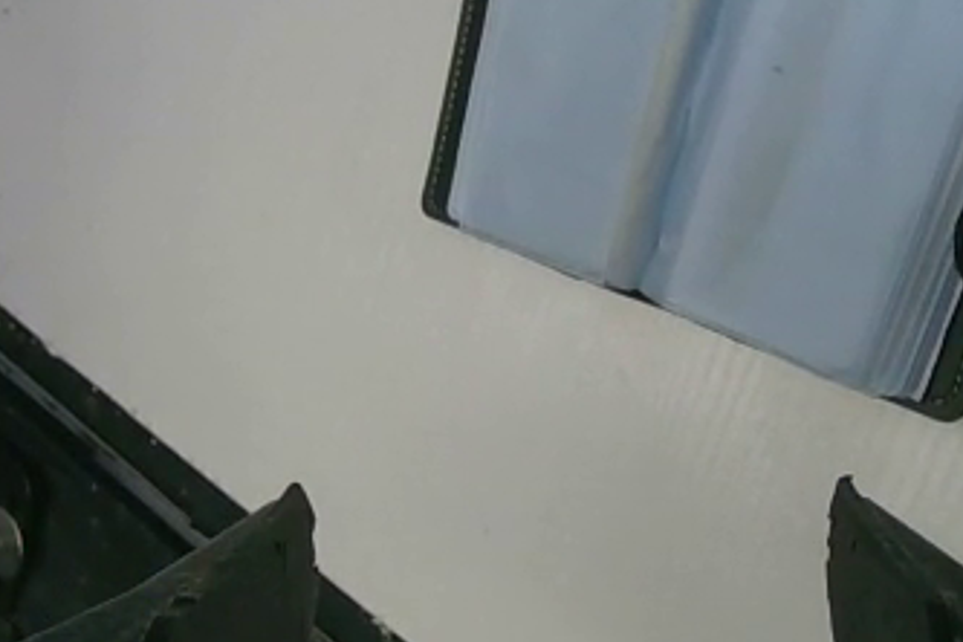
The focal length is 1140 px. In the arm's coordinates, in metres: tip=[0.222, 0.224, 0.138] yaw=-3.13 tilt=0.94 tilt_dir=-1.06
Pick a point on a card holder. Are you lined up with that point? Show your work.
Card holder: at (744, 91)
Spot straight below the gripper: (893, 420)
Gap right in the image ≈ -0.031 m
Gap up in the image ≈ 0.073 m
Image right, in the arm's axes = (cos(yaw), sin(yaw)) = (cos(-3.13), sin(-3.13)) = (-1.000, -0.012)
Image up, in the arm's axes = (-sin(yaw), cos(yaw)) = (0.012, -1.000)
Move = gap right × image right + gap up × image up = -0.031 × (-1.000, -0.012) + 0.073 × (0.012, -1.000) = (0.032, -0.073) m
Target = tip + move = (0.222, 0.224) + (0.032, -0.073) = (0.254, 0.151) m
Length of the move = √(0.032² + (-0.073)²) = 0.080 m
Lined up (within 0.02 m)? 0.080 ≥ 0.02, so no
